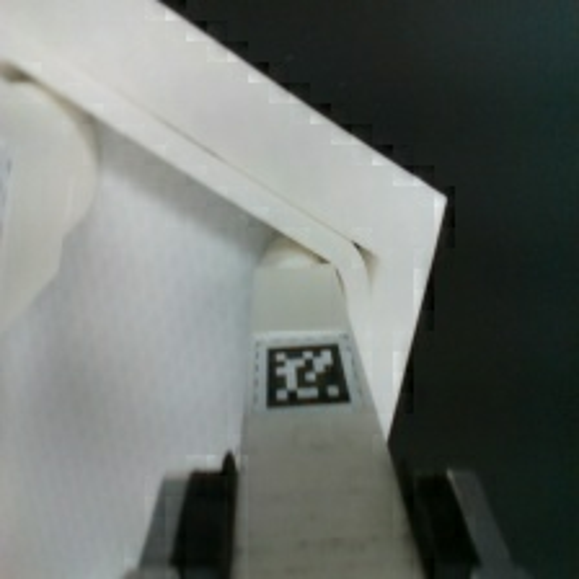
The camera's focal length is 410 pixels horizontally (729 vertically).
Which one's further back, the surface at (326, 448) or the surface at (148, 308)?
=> The surface at (148, 308)
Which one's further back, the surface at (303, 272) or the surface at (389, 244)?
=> The surface at (389, 244)
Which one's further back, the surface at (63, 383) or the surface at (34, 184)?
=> The surface at (63, 383)
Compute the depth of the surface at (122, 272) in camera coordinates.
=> ~17.9 centimeters
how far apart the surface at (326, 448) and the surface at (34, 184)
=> ~10.2 centimeters
